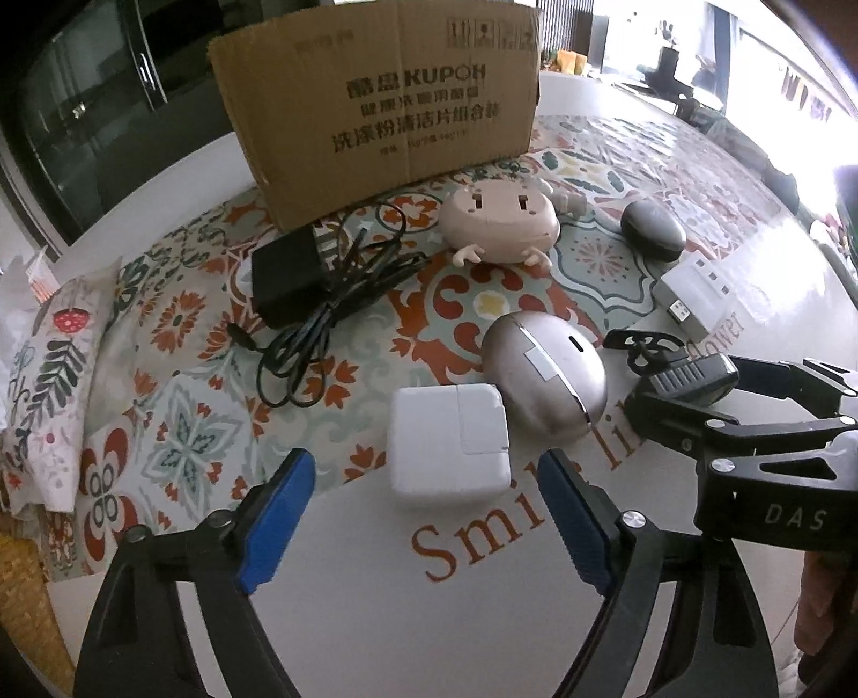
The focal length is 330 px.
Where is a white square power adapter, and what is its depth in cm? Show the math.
Pixel: (448, 440)
Endpoints: (387, 448), (508, 440)
Size in the image = sqrt((508 - 387)^2 + (448 - 440)^2) = 121 px
True size: about 4.3 cm
Depth = focal length * true size / size in the image = 330 * 4.3 / 121 = 11.7 cm
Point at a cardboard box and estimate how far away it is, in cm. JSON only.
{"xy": [347, 102], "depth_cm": 14.7}
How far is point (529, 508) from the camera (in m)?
0.126
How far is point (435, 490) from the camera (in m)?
0.106
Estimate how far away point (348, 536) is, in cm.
12.4
